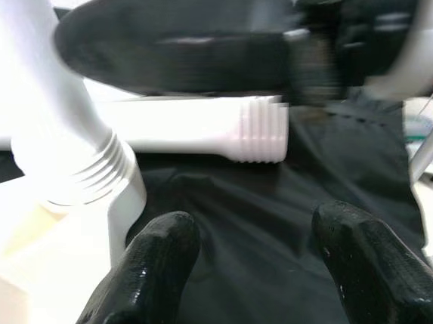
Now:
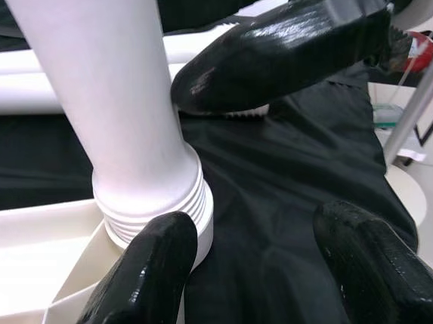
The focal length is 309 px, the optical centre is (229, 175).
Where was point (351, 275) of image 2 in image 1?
on the gripper
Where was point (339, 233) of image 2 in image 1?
on the gripper
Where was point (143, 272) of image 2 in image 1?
on the gripper
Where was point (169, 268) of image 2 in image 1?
on the gripper
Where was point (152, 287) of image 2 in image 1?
on the gripper
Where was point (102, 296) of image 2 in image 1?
on the gripper
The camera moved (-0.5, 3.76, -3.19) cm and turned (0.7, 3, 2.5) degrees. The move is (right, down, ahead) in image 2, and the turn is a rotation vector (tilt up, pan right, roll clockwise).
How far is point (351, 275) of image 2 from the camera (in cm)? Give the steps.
Match in image 1: it moves with the camera, so can't triangulate
Depth ≈ 7.8 cm
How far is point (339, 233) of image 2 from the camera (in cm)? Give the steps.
Match in image 1: it moves with the camera, so can't triangulate
Depth ≈ 8.5 cm
